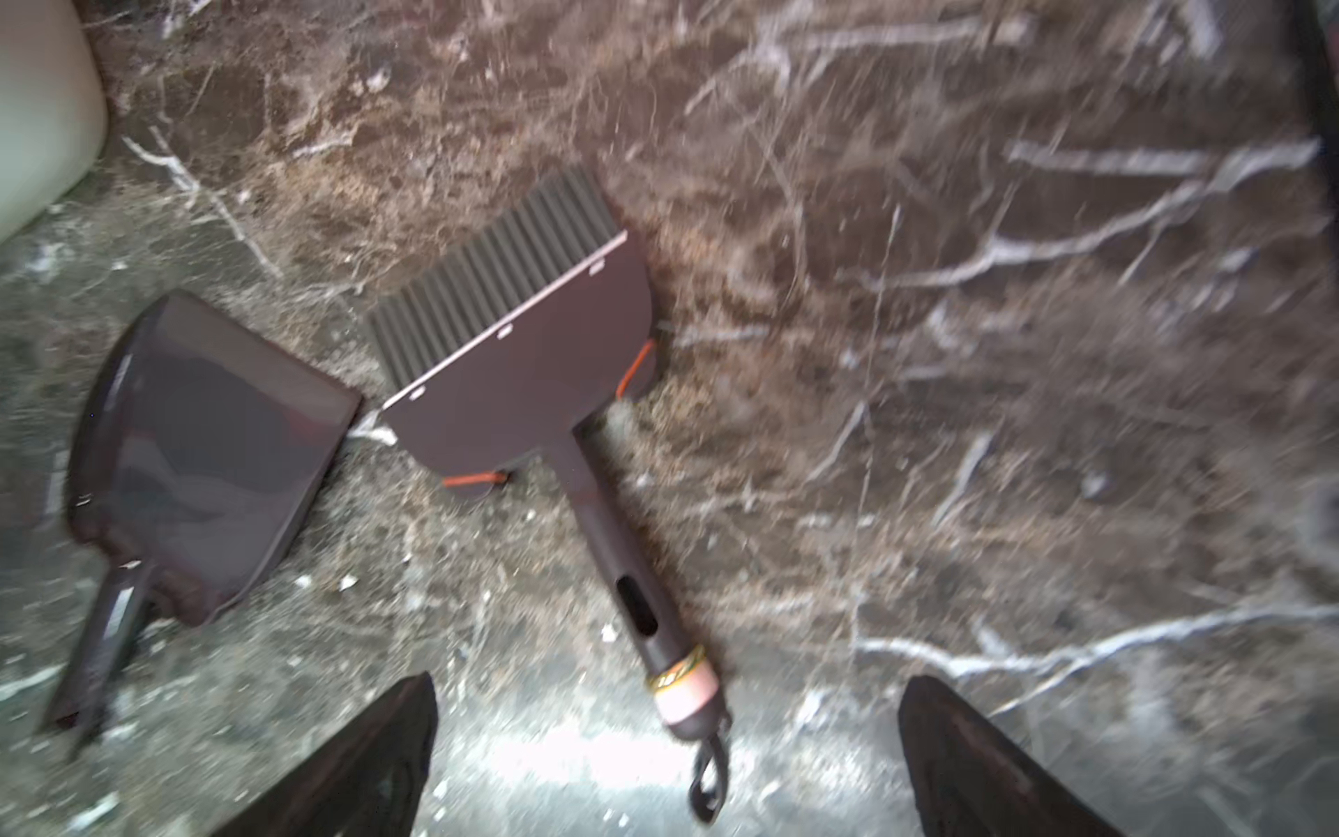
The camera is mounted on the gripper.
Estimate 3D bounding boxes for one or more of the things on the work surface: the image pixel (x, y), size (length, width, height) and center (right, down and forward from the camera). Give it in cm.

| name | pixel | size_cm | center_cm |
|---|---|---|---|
| brown dustpan | [496, 357] | [28.1, 15.4, 2.6] | [-4.1, 2.6, 22.5] |

